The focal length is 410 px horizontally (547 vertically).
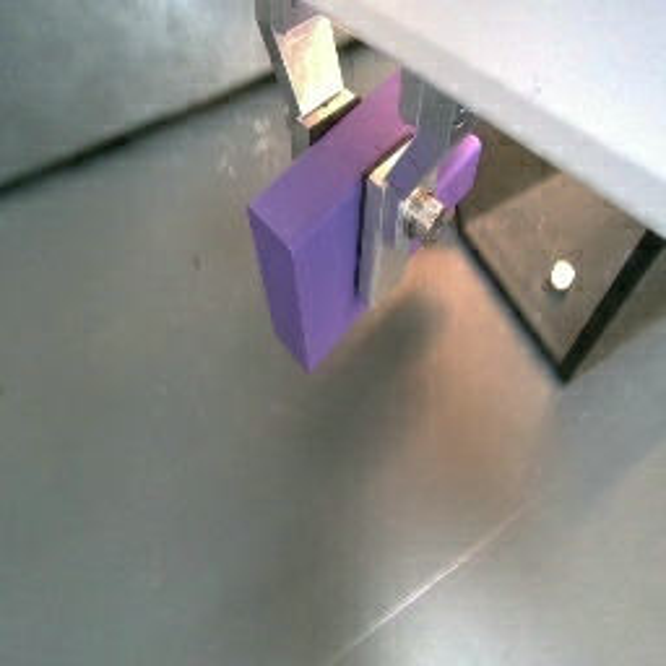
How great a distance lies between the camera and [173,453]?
174 millimetres

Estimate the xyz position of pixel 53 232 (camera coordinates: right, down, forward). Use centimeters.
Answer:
(-15.6, -4.4, 23.2)

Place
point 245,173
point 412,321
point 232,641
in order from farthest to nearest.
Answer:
point 245,173
point 412,321
point 232,641

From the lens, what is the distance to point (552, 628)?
0.464 ft

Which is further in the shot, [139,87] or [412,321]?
[139,87]

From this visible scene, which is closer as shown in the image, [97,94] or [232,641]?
[232,641]

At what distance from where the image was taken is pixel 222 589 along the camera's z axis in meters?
0.151

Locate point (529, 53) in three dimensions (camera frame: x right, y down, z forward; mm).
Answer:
(33, -34, 65)

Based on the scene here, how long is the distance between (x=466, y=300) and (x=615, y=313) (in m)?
0.066

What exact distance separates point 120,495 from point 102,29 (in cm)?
21.1

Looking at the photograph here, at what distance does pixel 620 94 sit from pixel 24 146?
0.296 metres

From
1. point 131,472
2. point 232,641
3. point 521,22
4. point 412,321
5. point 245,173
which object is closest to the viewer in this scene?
point 521,22

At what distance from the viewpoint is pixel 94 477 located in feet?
0.559

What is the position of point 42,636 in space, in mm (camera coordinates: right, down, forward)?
(-102, 81, 146)

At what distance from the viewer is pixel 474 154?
0.567 feet

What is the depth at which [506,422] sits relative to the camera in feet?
0.572

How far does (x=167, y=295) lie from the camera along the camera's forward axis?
0.210 m

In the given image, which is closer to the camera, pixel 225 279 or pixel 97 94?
pixel 225 279

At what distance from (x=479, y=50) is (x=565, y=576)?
14.4 centimetres

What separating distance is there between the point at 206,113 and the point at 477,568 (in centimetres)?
25.6

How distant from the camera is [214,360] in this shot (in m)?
0.192

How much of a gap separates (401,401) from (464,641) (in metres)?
0.072

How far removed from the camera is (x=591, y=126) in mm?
61
